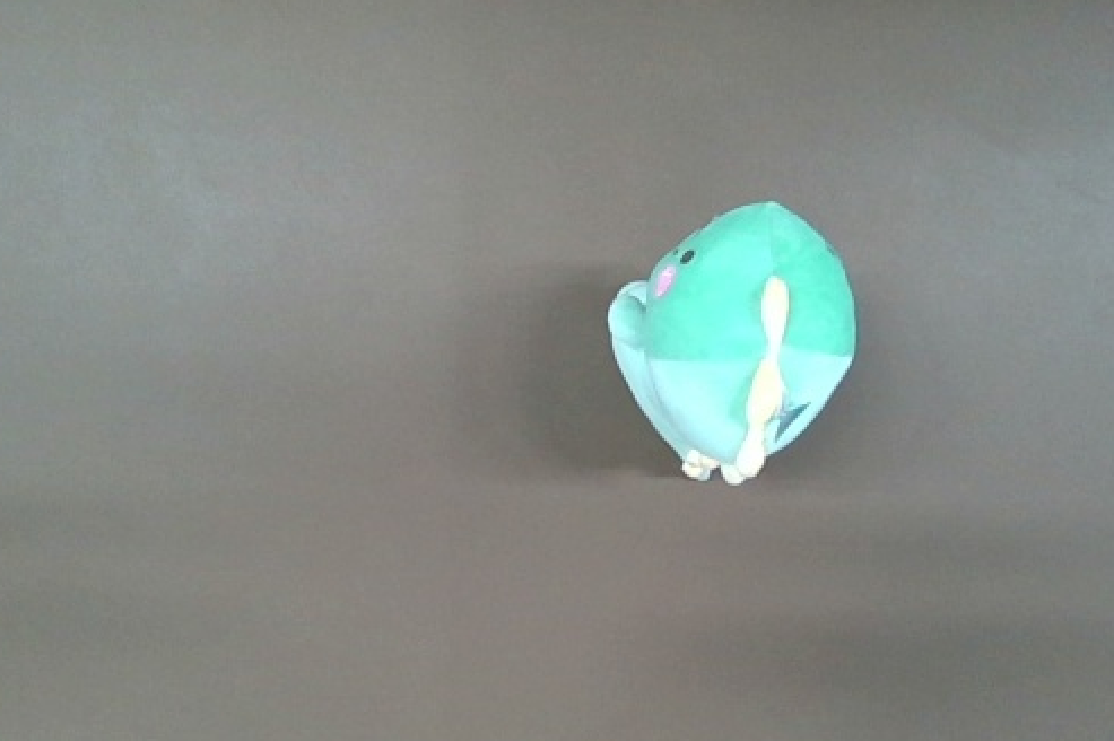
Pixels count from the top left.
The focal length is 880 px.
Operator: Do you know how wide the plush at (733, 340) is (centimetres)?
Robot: 10.8 centimetres
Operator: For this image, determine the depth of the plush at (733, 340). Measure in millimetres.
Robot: 402 millimetres
